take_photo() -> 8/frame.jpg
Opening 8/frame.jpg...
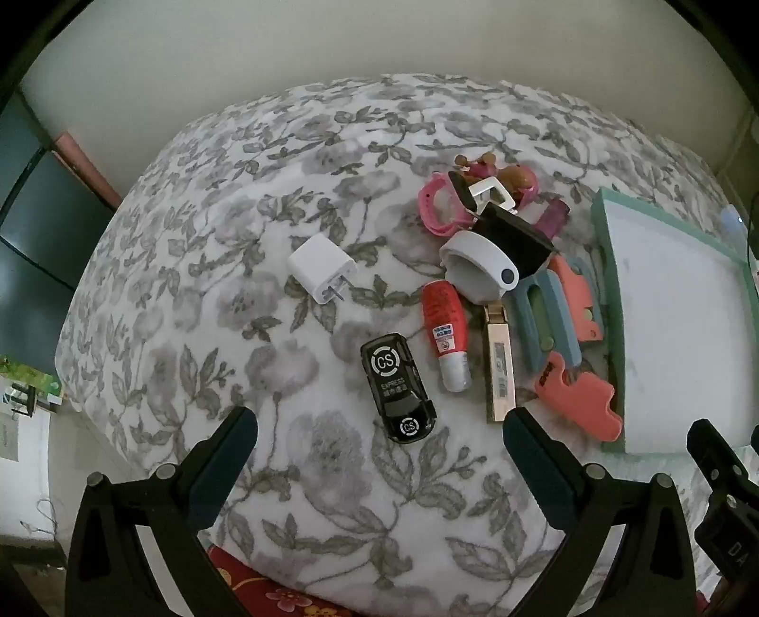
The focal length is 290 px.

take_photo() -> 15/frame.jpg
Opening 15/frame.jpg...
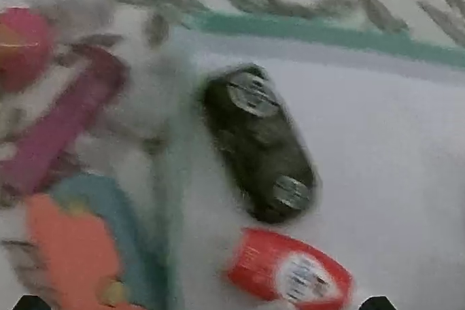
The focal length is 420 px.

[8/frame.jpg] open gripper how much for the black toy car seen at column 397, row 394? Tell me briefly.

My estimate is 31 millimetres.

